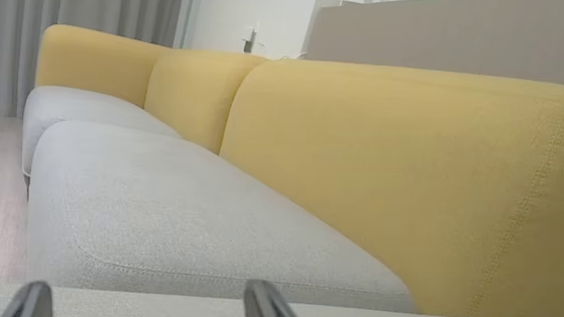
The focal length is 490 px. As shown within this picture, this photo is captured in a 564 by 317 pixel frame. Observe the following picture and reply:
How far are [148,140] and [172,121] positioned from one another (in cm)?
94.0

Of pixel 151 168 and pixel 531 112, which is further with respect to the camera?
pixel 151 168

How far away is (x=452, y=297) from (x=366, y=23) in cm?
113.5

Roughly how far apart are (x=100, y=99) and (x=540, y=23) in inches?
65.86

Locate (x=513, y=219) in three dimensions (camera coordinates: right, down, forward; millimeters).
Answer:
(326, 94, 814)

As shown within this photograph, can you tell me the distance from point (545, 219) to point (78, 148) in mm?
886

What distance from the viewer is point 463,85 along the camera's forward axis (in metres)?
0.992

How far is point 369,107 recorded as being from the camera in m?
1.137

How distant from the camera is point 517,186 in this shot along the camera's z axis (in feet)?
2.682

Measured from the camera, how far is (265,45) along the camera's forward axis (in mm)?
2353

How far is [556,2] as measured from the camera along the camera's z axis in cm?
122.0

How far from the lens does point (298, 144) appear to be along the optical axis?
1.337 m

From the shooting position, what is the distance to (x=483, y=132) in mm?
884

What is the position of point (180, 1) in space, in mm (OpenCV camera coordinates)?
(-729, -1114, 3718)

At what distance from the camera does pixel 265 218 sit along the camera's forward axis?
864 millimetres

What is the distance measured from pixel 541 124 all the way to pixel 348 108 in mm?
427

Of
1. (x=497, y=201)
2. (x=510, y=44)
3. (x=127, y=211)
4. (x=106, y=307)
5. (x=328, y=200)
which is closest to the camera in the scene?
(x=106, y=307)

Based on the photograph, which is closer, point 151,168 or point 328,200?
point 151,168

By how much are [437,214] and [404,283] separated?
12.5 cm

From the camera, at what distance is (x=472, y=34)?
1.390 m

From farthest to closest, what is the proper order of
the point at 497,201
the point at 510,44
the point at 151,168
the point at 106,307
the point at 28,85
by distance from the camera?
1. the point at 28,85
2. the point at 510,44
3. the point at 151,168
4. the point at 497,201
5. the point at 106,307

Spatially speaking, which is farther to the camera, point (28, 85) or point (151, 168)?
point (28, 85)

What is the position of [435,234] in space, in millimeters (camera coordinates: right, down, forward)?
(246, 130, 892)
